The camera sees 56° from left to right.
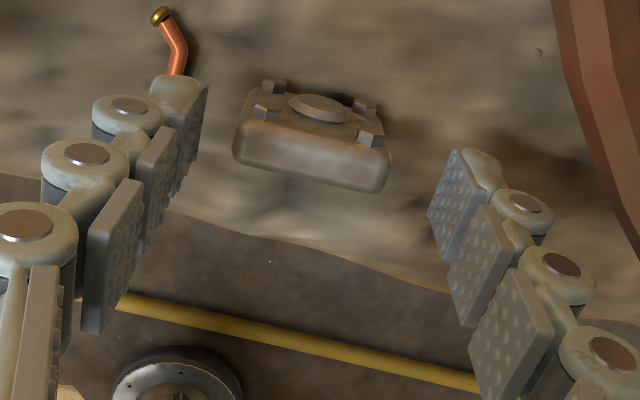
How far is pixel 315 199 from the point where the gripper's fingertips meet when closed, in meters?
0.058

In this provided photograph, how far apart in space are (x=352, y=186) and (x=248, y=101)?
0.128 feet

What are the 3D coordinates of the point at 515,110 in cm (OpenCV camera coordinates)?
(6.2, -2.8, 19.2)

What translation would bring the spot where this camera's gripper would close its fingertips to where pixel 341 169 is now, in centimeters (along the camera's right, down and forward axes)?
(0.5, -0.3, 0.6)

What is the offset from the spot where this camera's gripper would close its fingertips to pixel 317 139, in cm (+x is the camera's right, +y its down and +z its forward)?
(-0.1, -1.1, 0.5)

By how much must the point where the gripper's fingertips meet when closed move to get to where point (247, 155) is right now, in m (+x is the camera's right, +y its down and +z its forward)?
(-0.019, -0.007, 0.005)

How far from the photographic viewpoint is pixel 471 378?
0.431 m

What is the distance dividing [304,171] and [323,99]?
27 millimetres

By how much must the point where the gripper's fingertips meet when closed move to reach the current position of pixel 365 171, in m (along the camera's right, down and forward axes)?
(0.011, -0.003, 0.006)

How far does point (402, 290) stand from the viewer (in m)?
0.409

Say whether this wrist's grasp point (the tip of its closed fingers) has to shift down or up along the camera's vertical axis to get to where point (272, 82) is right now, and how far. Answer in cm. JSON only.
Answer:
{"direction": "up", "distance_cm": 3.0}

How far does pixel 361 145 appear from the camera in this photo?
0.514ft

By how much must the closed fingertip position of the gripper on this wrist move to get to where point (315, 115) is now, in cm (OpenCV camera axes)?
(-0.2, -1.8, 1.3)

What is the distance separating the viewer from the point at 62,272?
0.291 ft

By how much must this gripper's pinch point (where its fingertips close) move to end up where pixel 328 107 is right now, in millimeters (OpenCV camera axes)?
(2, -21, 17)

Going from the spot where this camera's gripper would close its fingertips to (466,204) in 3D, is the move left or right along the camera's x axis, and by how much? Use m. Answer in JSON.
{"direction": "right", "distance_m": 0.034}

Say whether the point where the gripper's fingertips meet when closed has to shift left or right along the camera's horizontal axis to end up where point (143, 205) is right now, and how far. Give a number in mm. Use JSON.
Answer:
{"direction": "left", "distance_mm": 32}

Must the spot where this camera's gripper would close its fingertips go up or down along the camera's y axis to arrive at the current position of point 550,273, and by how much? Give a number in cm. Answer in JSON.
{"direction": "down", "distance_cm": 1.9}

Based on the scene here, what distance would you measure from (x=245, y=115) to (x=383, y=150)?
0.121ft

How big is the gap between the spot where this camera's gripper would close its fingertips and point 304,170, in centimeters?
0.8
